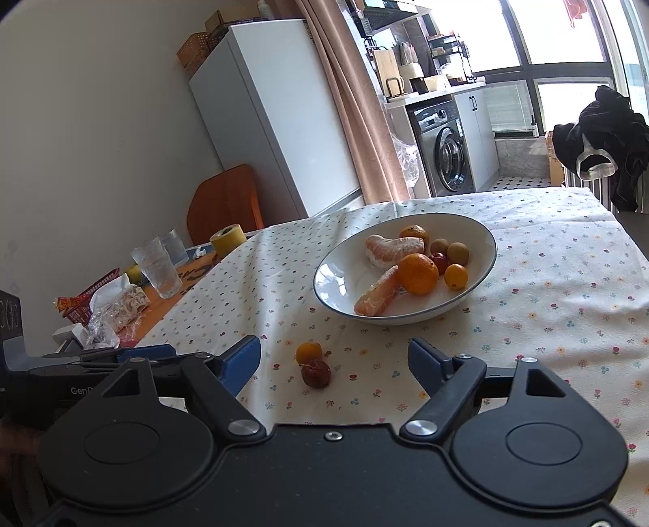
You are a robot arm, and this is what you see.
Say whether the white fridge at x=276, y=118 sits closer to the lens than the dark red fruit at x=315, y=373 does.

No

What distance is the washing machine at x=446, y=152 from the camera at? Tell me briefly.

I'd estimate 1757 mm.

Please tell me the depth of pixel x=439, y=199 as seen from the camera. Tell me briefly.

Roughly 525 mm.

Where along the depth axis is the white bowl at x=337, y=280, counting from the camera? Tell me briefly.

361 mm or so.

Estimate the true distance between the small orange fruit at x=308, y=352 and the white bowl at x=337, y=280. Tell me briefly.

Estimated: 111 mm.

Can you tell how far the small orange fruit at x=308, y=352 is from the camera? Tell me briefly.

The camera is 275 mm from the small orange fruit at x=308, y=352.

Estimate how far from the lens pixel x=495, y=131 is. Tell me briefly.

2322 mm or so.

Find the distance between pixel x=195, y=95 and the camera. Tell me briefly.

Its depth is about 1226 mm.

